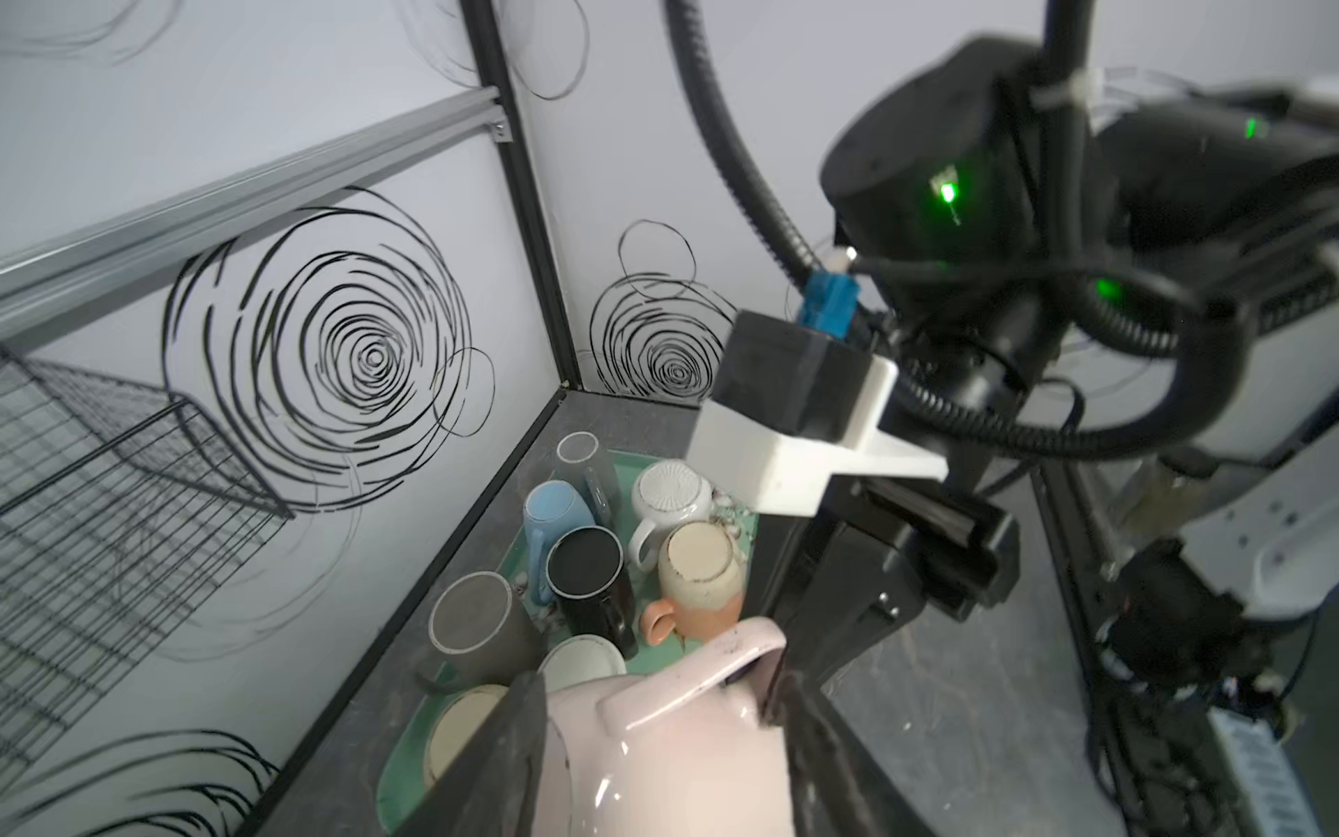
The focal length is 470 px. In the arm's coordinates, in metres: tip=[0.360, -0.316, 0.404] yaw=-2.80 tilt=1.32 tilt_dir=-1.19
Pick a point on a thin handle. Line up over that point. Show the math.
Thin handle: pixel (755, 637)
Where the gripper would land: (693, 800)
Error right in the picture ~ 0.027 m
Error up in the picture ~ 0.045 m
Picture right, in the arm's axes = (cos(yaw), sin(yaw)) = (cos(-2.80), sin(-2.80)) = (-0.942, -0.335)
Picture up, in the arm's axes = (-sin(yaw), cos(yaw)) = (0.335, -0.942)
Move = error right * picture right + error up * picture up = 0.027 * (-0.942, -0.335) + 0.045 * (0.335, -0.942) = (-0.010, -0.051) m
New position = tip + move = (0.360, -0.316) + (-0.010, -0.051) = (0.350, -0.367) m
Length of the move = sqrt((-0.010)**2 + (-0.051)**2) = 0.052 m
Lined up before moving (within 0.02 m)? 0.052 >= 0.02, so no
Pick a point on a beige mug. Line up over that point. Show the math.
Beige mug: pixel (699, 565)
Where the gripper would land: (693, 800)
Error right in the picture ~ -0.001 m
Error up in the picture ~ 0.222 m
Picture right, in the arm's axes = (cos(yaw), sin(yaw)) = (cos(-2.80), sin(-2.80)) = (-0.942, -0.335)
Picture up, in the arm's axes = (-sin(yaw), cos(yaw)) = (0.335, -0.942)
Move = error right * picture right + error up * picture up = -0.001 * (-0.942, -0.335) + 0.222 * (0.335, -0.942) = (0.075, -0.209) m
New position = tip + move = (0.360, -0.316) + (0.075, -0.209) = (0.435, -0.525) m
Length of the move = sqrt(0.075**2 + (-0.209)**2) = 0.222 m
Lined up before moving (within 0.02 m)? 0.222 >= 0.02, so no
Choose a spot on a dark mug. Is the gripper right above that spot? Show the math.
Dark mug: pixel (588, 573)
Where the gripper would land: (693, 800)
Error right in the picture ~ -0.110 m
Error up in the picture ~ 0.219 m
Picture right, in the arm's axes = (cos(yaw), sin(yaw)) = (cos(-2.80), sin(-2.80)) = (-0.942, -0.335)
Picture up, in the arm's axes = (-sin(yaw), cos(yaw)) = (0.335, -0.942)
Move = error right * picture right + error up * picture up = -0.110 * (-0.942, -0.335) + 0.219 * (0.335, -0.942) = (0.177, -0.169) m
New position = tip + move = (0.360, -0.316) + (0.177, -0.169) = (0.537, -0.485) m
Length of the move = sqrt(0.177**2 + (-0.169)**2) = 0.245 m
Lined up (within 0.02 m)? 0.245 >= 0.02, so no
